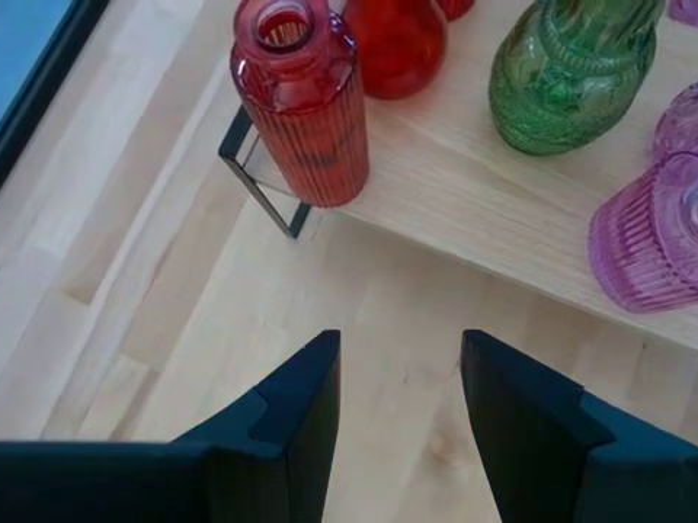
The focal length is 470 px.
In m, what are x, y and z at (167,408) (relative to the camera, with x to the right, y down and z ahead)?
(-0.160, 0.130, 0.415)

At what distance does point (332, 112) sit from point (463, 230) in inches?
5.03

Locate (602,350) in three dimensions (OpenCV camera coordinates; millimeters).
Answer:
(219, 77, 399)

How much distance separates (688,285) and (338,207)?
180mm

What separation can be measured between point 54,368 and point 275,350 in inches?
8.12

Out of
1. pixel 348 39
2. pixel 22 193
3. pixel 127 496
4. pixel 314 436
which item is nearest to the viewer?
pixel 127 496

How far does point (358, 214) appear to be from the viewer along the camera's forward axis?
0.284 m

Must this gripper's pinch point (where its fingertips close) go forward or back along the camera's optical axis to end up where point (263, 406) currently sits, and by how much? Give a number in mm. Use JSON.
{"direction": "back", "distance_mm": 41}

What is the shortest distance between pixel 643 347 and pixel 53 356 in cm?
52.8

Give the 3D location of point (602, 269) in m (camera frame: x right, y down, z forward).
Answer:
(0.140, 0.004, 0.257)

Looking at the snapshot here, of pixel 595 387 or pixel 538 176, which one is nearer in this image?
pixel 538 176

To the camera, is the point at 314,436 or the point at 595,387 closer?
the point at 314,436

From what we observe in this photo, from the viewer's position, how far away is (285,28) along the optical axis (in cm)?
16.8

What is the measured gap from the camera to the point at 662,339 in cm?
26.1

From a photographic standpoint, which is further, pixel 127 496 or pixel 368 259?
pixel 368 259

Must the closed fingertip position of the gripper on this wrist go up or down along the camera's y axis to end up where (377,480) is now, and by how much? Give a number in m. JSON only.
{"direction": "down", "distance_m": 0.163}

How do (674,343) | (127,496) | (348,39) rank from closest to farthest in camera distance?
(127,496), (348,39), (674,343)

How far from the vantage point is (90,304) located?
0.441 metres

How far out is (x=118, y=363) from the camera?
16.82 inches

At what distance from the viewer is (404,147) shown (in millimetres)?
291

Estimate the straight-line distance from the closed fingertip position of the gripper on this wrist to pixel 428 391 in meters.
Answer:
0.312

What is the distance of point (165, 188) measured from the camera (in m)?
0.460

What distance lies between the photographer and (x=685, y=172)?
0.202 m

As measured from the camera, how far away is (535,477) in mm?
70

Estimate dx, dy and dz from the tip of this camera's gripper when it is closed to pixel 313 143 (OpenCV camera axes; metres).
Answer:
(-0.027, -0.070, 0.088)

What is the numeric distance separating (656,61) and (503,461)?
31.0 centimetres
